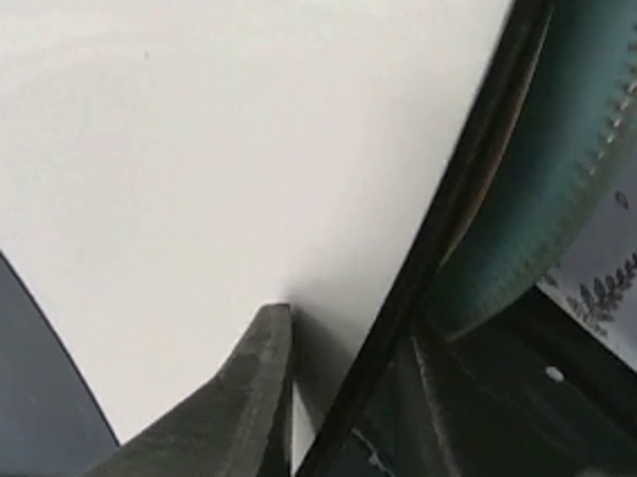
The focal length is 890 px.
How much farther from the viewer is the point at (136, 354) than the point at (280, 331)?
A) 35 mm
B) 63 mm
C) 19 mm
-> B
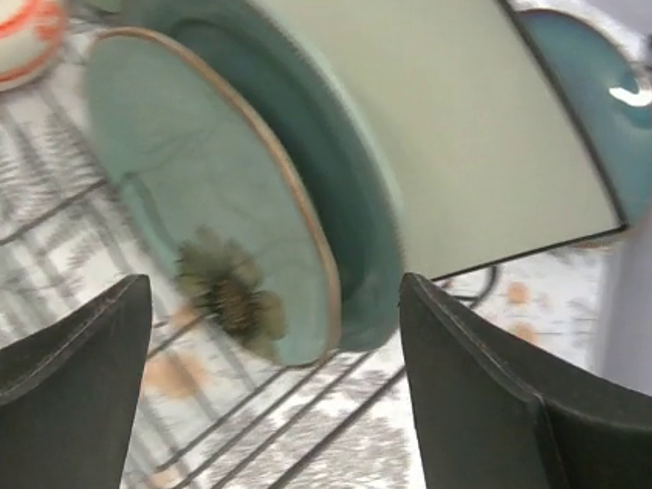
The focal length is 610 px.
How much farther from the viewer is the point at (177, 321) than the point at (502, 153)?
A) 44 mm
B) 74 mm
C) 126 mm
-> C
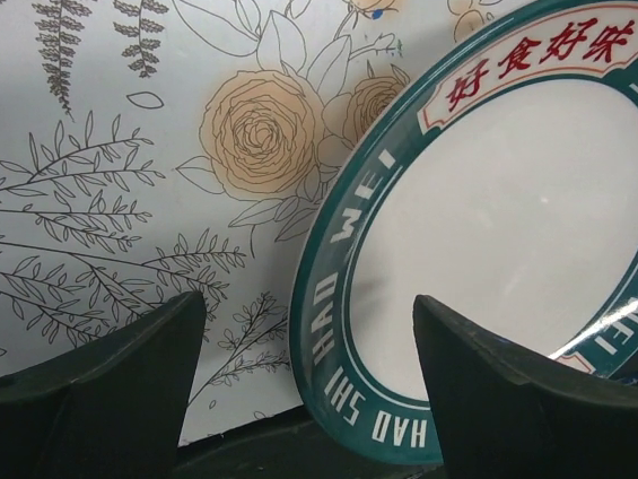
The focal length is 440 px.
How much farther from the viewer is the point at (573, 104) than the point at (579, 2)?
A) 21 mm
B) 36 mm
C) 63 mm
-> B
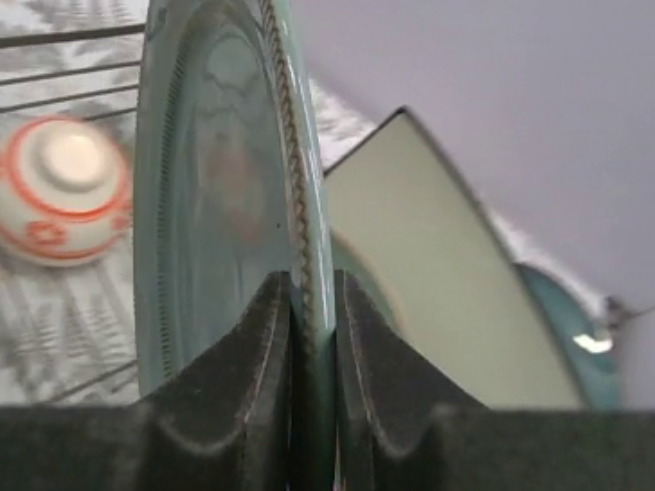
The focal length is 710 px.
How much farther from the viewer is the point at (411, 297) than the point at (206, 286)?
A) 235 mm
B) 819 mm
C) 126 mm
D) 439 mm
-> A
